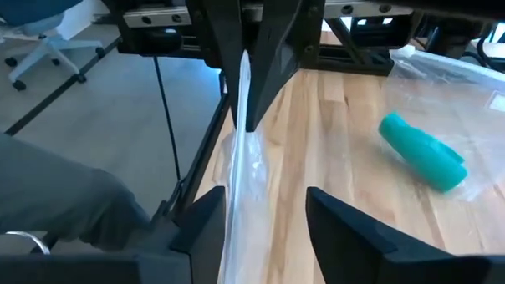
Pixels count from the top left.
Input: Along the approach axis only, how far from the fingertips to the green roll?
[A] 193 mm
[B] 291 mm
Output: A
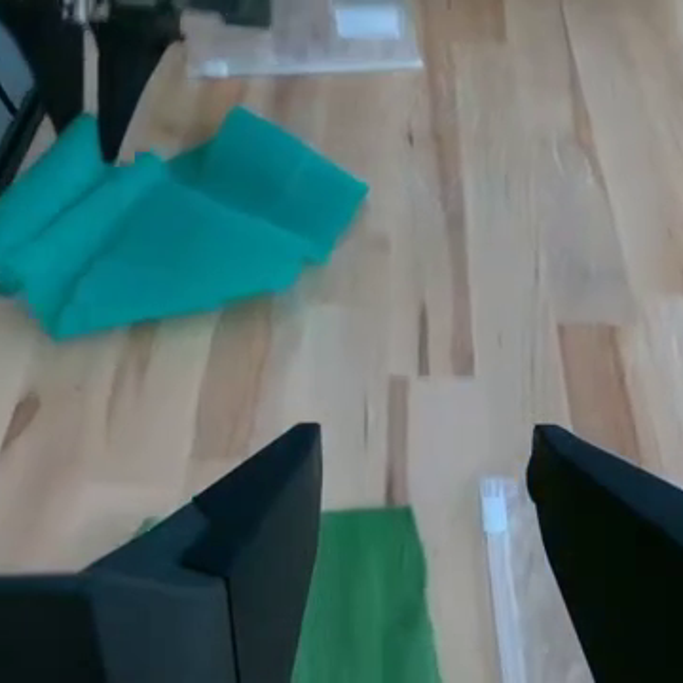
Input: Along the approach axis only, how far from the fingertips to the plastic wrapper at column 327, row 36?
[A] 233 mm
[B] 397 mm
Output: B
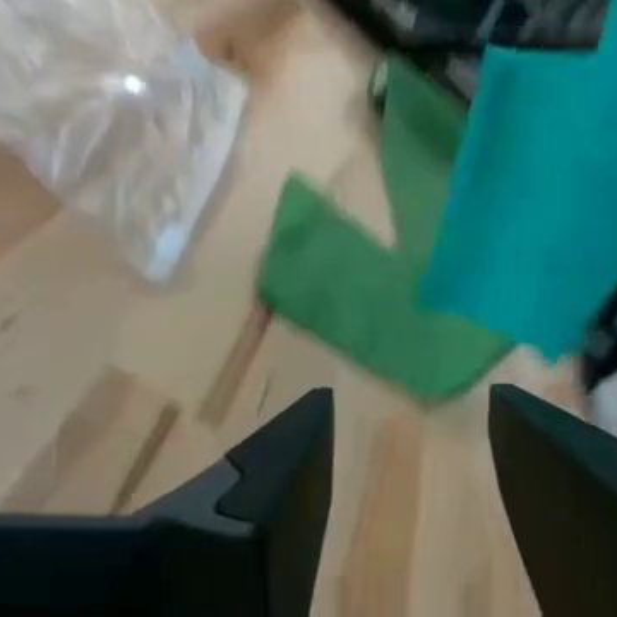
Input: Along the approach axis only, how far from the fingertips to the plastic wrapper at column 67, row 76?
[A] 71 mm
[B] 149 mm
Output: B
